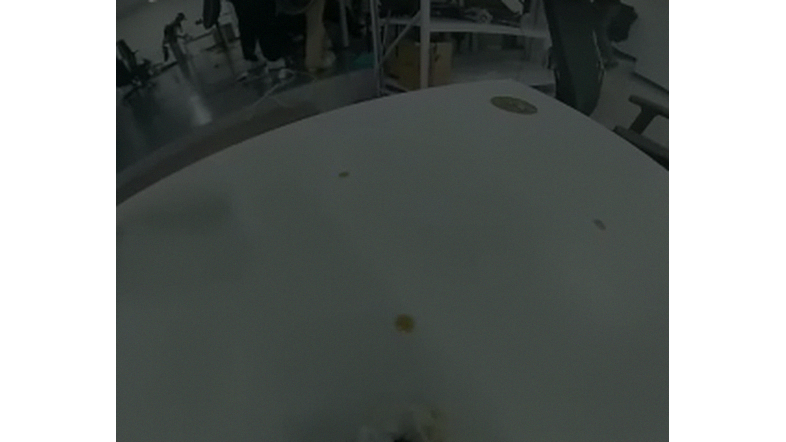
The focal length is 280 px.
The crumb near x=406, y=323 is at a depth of 13.5 cm.
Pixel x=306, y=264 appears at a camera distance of 16.7 cm.
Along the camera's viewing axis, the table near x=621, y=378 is 10.8 cm out.
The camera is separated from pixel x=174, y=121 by 199.3 cm.
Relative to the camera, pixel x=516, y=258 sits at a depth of 16.6 cm.
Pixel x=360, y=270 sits 16.2 cm from the camera.
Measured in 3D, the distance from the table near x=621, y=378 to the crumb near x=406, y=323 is 11.9 cm.
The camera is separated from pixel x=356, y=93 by 233.3 cm.
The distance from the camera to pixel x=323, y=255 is 17.2 cm.
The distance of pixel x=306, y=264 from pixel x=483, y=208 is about 12.7 cm.
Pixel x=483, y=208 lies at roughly 20.0 cm from the camera.
